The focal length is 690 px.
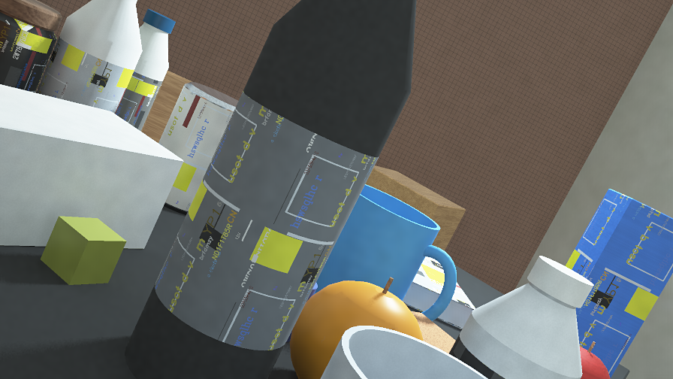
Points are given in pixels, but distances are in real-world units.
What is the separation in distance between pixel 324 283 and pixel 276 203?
24.5cm

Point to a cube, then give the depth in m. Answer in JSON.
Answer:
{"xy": [82, 250], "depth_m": 0.399}

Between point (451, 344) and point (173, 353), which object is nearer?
point (173, 353)

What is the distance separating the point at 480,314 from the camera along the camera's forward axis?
0.355 m

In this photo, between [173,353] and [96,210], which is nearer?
[173,353]

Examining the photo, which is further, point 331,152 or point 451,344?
point 451,344

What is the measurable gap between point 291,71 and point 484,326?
0.517 feet

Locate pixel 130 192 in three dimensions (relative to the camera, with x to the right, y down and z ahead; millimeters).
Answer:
(-141, 2, 470)

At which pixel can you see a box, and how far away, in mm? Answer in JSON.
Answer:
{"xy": [620, 273], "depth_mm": 667}

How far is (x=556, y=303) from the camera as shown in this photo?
0.342m

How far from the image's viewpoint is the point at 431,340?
49.6 centimetres

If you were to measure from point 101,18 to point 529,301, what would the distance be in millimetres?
412

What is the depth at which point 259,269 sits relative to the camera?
0.326 m

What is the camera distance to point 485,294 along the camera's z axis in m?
0.921

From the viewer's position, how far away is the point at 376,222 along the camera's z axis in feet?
1.767

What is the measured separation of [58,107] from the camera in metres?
0.472

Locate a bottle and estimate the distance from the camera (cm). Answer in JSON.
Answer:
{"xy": [528, 328], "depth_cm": 33.6}

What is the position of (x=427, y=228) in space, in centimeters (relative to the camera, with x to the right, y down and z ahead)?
(7.3, 3.1, 54.8)

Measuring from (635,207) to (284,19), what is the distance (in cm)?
46.2

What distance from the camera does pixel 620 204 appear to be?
67.6 cm
